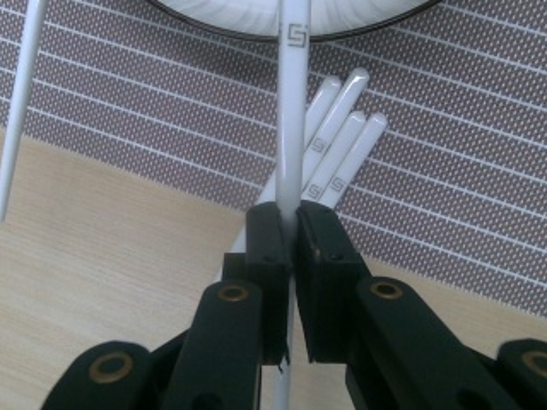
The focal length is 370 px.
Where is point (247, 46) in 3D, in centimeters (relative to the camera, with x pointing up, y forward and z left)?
(6.6, 15.3, 1.1)

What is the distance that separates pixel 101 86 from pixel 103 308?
103mm

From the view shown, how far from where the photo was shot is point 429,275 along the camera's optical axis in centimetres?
15.9

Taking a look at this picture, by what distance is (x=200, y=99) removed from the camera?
15.7 centimetres

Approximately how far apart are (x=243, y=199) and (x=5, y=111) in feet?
0.389

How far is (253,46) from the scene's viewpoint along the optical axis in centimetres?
15.3

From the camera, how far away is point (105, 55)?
0.519 ft

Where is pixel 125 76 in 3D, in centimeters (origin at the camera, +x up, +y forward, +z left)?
(5.7, 15.9, 6.5)

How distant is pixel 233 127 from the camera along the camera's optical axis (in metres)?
0.157

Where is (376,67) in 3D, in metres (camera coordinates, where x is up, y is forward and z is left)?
(0.055, 0.151, -0.041)

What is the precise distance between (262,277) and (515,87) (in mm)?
134

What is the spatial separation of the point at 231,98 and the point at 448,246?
0.358 feet

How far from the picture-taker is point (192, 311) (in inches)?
6.65

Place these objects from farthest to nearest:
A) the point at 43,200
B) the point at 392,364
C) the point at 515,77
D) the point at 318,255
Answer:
the point at 43,200, the point at 515,77, the point at 318,255, the point at 392,364

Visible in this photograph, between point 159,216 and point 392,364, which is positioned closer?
point 392,364

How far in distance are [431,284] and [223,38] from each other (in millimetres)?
135

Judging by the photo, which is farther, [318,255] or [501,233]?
[501,233]

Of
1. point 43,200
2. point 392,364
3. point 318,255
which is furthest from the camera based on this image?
point 43,200

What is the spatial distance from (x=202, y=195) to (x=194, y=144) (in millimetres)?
22

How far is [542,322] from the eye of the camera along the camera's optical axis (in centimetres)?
15.8

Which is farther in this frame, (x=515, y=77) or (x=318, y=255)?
(x=515, y=77)

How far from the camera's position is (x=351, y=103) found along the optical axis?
0.146 m

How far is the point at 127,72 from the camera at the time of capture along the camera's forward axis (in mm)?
158
